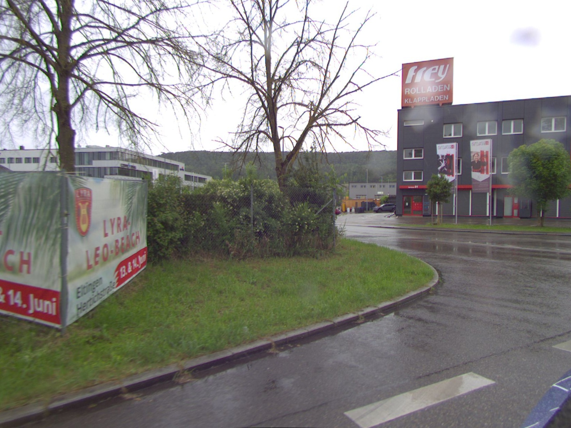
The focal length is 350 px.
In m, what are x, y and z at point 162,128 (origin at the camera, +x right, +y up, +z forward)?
(-3.60, 2.40, 10.25)

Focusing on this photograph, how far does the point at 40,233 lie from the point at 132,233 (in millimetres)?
2374

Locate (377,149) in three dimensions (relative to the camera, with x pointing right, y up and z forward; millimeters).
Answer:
(2999, 2030, 11615)

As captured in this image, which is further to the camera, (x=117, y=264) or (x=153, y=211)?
(x=153, y=211)

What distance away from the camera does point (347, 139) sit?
14.0m

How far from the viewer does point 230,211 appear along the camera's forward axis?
33.8ft

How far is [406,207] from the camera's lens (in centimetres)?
4536

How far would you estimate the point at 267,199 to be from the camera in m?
11.4

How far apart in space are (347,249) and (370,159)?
9.78ft

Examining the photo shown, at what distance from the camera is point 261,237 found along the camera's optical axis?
10.4 meters

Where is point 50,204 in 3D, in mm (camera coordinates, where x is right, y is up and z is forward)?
(-2693, 106, 4014)

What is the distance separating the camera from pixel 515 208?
37847 mm

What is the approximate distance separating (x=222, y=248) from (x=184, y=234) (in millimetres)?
1120

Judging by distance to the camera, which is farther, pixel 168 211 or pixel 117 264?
pixel 168 211

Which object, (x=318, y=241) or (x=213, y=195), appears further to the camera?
(x=318, y=241)

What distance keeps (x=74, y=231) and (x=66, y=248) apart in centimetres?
22

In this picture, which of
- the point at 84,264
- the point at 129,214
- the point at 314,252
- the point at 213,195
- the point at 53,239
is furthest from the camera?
the point at 314,252

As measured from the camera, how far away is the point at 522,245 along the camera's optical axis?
15136mm

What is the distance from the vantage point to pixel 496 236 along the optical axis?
1912 centimetres

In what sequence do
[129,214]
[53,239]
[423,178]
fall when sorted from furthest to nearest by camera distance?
[423,178], [129,214], [53,239]

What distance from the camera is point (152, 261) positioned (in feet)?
25.8

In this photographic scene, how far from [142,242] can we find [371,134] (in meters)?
7.62

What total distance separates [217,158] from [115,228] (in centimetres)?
909
